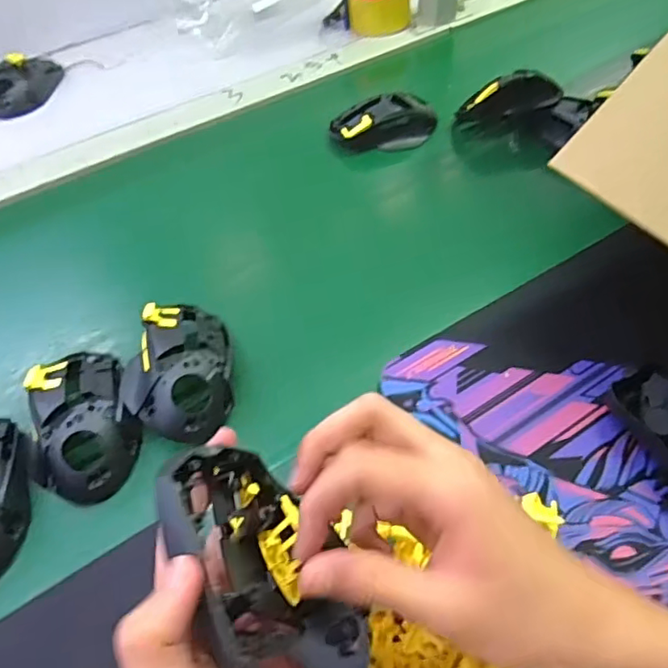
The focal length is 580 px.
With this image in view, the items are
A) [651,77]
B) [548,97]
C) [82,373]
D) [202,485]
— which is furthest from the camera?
[548,97]

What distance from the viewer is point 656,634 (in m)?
0.243

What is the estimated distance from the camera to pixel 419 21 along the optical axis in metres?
0.777

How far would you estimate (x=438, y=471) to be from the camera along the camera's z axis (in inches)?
9.43

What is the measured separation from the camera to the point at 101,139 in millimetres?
635

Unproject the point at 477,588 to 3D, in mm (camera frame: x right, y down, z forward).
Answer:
(57, 101, 231)

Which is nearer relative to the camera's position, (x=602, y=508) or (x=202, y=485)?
(x=202, y=485)

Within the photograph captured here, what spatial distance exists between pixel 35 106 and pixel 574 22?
0.710 meters

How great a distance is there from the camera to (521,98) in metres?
0.623

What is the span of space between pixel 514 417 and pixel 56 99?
2.157ft

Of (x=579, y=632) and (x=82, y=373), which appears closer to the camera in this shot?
(x=579, y=632)

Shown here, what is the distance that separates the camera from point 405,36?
77.1cm

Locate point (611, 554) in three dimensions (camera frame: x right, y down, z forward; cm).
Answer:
(16.4, 13.1, 34.5)

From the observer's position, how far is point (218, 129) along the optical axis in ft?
2.479

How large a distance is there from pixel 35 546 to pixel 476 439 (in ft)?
0.958

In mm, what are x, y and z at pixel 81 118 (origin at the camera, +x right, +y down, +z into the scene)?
(-306, -262, 708)

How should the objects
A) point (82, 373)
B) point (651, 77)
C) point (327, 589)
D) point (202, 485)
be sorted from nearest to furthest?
1. point (327, 589)
2. point (202, 485)
3. point (651, 77)
4. point (82, 373)

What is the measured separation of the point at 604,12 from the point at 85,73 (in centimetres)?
68.6

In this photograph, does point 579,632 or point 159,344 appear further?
point 159,344

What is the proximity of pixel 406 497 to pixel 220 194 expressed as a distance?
622 mm

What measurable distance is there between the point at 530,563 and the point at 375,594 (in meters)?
0.064

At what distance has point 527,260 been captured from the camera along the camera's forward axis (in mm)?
678

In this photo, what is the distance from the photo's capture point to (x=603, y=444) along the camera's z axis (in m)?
0.389
